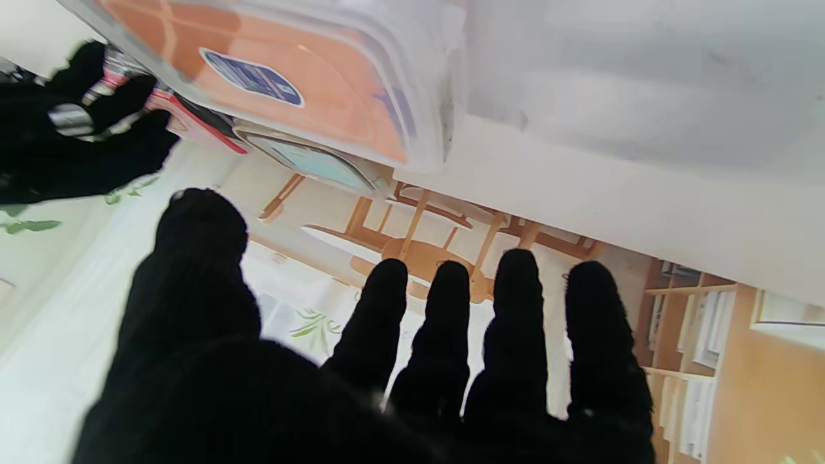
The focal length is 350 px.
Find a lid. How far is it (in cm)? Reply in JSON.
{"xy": [336, 168], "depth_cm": 33.7}
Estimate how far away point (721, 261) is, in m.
0.345
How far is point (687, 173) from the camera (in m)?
0.237
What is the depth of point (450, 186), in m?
0.426
